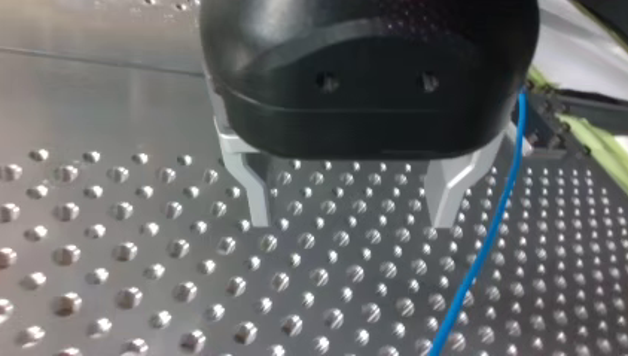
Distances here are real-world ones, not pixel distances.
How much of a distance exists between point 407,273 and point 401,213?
0.040 meters

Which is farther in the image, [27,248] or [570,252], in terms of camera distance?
[570,252]

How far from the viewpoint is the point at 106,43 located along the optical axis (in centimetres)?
25.6

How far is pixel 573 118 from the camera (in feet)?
1.484

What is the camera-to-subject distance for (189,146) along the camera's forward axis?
0.748ft

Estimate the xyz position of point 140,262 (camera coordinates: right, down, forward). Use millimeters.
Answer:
(-67, 33, 176)

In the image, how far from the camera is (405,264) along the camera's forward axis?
230mm

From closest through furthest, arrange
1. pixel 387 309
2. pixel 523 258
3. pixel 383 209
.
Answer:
1. pixel 387 309
2. pixel 383 209
3. pixel 523 258

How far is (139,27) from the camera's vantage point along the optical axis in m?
0.277

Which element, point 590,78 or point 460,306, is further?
point 590,78

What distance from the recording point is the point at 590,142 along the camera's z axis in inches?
16.65

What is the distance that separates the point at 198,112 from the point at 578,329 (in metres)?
0.241

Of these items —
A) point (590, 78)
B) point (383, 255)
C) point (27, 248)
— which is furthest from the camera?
point (590, 78)

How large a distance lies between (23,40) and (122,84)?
52 millimetres

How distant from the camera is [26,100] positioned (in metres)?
0.208

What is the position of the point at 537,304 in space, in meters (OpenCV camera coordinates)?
(0.125, 0.071, 0.250)

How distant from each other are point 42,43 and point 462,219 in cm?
25.1

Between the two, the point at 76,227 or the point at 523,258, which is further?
the point at 523,258

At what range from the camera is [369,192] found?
0.257 meters

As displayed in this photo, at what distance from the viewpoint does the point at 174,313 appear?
6.61 inches

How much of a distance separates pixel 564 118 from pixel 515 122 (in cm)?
9.3

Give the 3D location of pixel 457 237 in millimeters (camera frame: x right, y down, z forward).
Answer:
(83, 35, 261)

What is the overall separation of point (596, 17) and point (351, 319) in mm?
922
